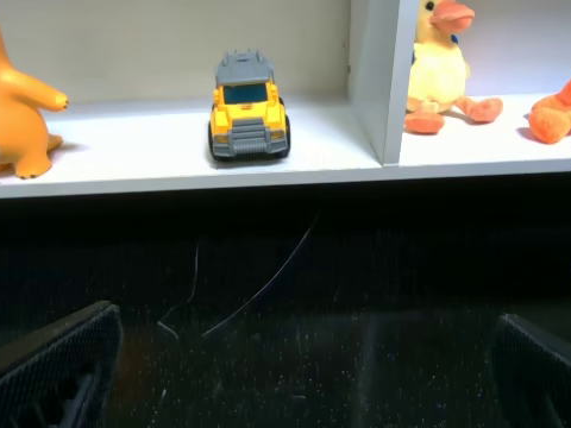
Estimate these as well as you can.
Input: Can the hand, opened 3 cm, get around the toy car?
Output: No.
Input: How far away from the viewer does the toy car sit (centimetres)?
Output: 27.4 cm.
